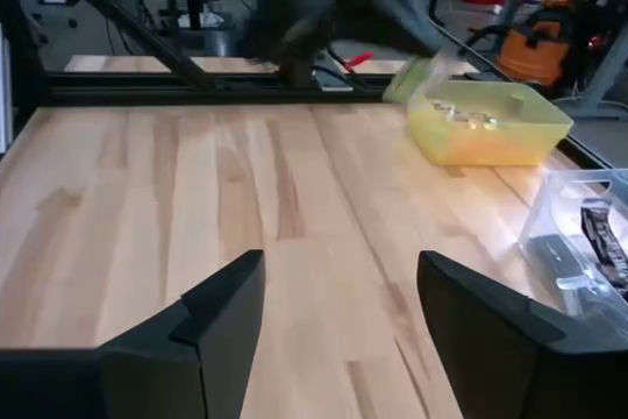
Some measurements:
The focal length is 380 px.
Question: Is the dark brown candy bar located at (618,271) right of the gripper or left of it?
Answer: right

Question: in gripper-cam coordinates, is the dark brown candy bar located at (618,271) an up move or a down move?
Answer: down

